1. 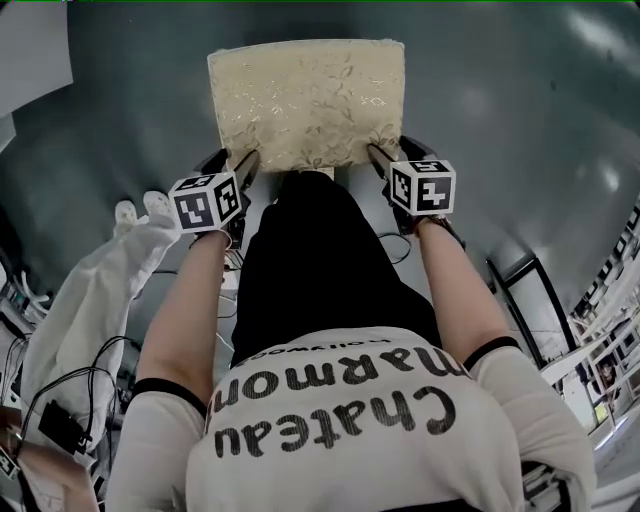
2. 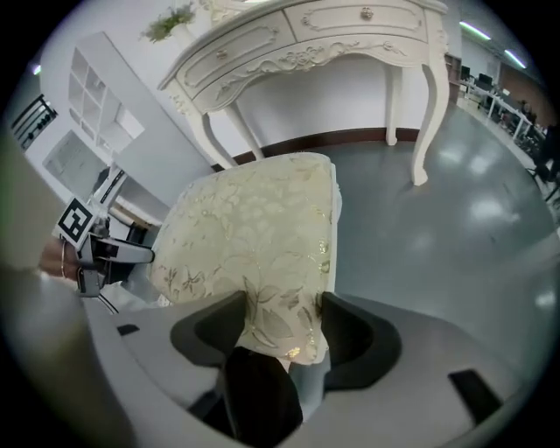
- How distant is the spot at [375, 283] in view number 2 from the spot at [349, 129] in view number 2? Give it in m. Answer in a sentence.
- A straight line from the spot at [349, 129] in view number 2 to the spot at [375, 283] in view number 2 would be 0.845 meters long.
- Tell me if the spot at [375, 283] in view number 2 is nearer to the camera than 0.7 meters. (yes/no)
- Yes
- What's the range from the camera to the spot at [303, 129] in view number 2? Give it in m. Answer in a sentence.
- From the lens, the spot at [303, 129] in view number 2 is about 0.737 meters away.
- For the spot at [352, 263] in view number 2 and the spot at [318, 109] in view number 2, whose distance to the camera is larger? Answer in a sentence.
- Of the spot at [352, 263] in view number 2 and the spot at [318, 109] in view number 2, the more remote from the camera is the spot at [318, 109] in view number 2.
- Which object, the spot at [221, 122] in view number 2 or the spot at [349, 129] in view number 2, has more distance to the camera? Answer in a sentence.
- Seen from the camera, of the spot at [221, 122] in view number 2 and the spot at [349, 129] in view number 2 the further one is the spot at [221, 122] in view number 2.
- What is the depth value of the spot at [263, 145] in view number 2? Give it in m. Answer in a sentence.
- The distance from the camera to the spot at [263, 145] in view number 2 is 0.907 meters.
